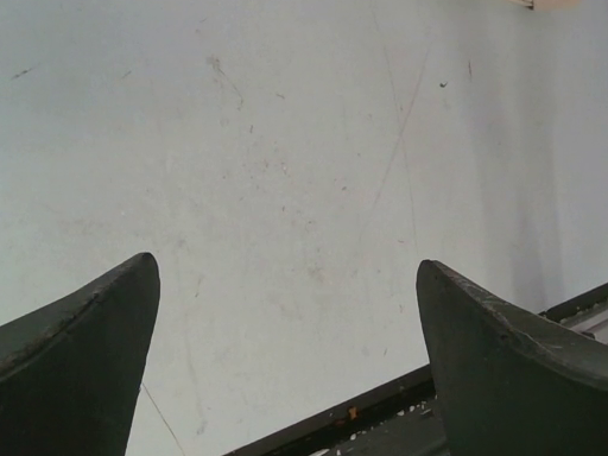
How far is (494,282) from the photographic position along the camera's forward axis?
1.719ft

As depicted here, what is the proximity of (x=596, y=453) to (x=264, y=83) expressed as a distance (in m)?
0.344

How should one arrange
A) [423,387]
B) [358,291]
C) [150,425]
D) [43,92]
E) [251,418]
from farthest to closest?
[423,387], [358,291], [251,418], [150,425], [43,92]

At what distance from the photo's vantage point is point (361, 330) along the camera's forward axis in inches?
16.62

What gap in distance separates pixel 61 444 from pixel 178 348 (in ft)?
0.819

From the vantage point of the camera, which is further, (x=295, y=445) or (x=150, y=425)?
(x=295, y=445)

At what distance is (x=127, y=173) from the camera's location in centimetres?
31.6

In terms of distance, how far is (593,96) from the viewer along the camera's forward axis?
25.56 inches

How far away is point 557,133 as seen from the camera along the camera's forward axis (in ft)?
1.963

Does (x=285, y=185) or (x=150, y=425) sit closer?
(x=150, y=425)

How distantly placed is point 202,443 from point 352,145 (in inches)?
9.86

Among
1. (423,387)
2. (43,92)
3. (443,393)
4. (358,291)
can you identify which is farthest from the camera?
(423,387)

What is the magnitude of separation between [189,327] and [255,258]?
0.220 feet

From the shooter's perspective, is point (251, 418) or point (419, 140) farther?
point (419, 140)

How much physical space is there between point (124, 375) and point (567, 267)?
23.39 inches

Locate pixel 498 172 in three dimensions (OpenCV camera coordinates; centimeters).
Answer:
(20.0, -5.8, 53.2)

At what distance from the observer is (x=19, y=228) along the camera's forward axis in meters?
0.281

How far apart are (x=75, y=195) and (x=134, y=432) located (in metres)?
0.150

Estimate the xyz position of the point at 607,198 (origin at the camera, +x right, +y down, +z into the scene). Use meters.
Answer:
(0.389, -0.038, 0.661)

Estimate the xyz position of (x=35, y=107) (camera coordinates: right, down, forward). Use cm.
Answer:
(-15.5, -7.0, 28.6)

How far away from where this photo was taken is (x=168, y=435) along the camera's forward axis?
328 millimetres

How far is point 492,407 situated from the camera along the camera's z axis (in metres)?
0.097

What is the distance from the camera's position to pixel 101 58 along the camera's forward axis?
0.308 meters
